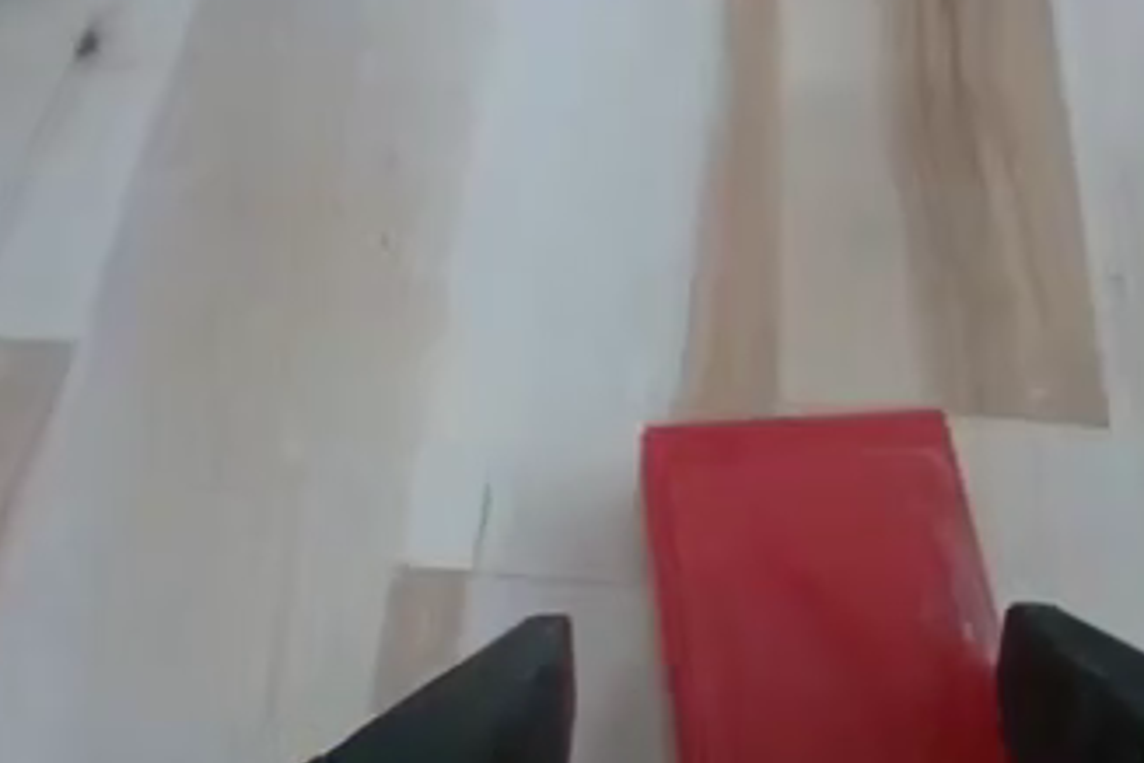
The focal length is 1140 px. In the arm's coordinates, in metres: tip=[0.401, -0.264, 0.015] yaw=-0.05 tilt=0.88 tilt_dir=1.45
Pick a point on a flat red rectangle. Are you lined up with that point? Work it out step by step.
Flat red rectangle: pixel (848, 715)
Going straight down, the gripper lands at: (795, 675)
Offset right in the image ≈ 0.005 m
Offset up in the image ≈ -0.004 m
Image right, in the arm's axes = (cos(yaw), sin(yaw)) = (cos(-0.05), sin(-0.05)) = (0.999, -0.050)
Image up, in the arm's axes = (-sin(yaw), cos(yaw)) = (0.050, 0.999)
Move = offset right × image right + offset up × image up = 0.005 × (0.999, -0.050) + (-0.004) × (0.050, 0.999) = (0.005, -0.004) m
Goal = tip + move = (0.401, -0.264) + (0.005, -0.004) = (0.406, -0.268) m
Distance to move = √(0.005² + (-0.004)²) = 0.006 m
Lined up (within 0.02 m)? 0.006 < 0.02, so yes
